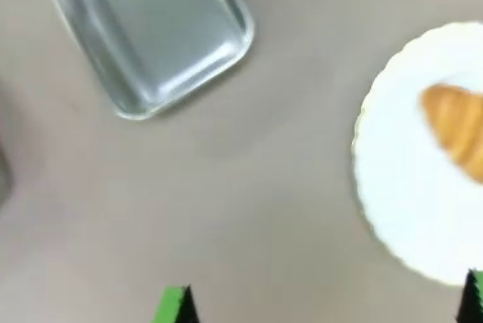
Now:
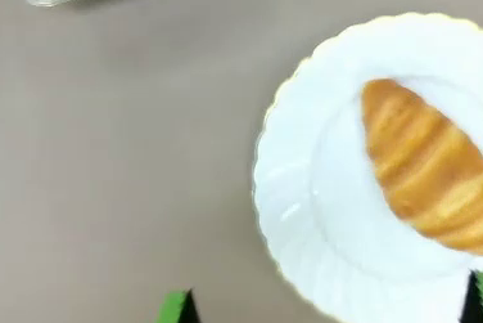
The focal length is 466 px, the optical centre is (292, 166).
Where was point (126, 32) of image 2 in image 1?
[214, 122]
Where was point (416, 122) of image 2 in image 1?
[470, 107]
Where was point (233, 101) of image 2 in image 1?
[323, 145]
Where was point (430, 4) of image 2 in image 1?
[442, 16]
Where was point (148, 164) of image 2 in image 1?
[271, 221]
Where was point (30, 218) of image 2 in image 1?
hidden
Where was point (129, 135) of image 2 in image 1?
[247, 204]
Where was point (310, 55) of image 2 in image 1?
[369, 90]
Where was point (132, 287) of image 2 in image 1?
out of view
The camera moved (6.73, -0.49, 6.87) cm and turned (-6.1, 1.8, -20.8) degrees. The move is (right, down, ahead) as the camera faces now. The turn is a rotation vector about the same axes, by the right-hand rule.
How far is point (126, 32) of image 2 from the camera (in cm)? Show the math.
Same point in image 1: (214, 122)
Lens distortion: too large to triangulate
Depth ≈ 31.6 cm
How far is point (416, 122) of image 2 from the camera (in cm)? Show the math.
Same point in image 1: (470, 107)
Lens distortion: too large to triangulate
Depth ≈ 28.3 cm
